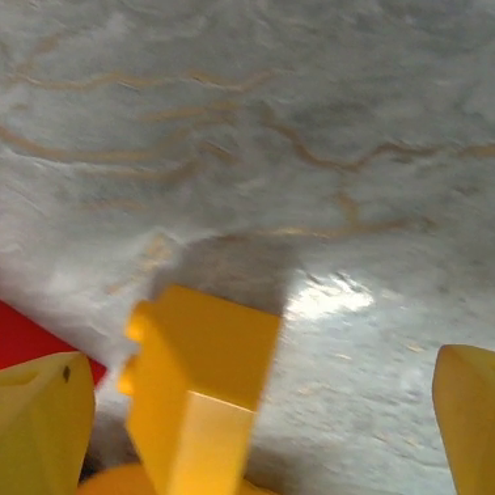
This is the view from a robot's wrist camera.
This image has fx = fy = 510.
**Question:** At what distance from the camera does the orange-yellow lego at <197, 376> appear? Report lengths in cm. A rough figure will do. Digits only.
**Answer:** 9

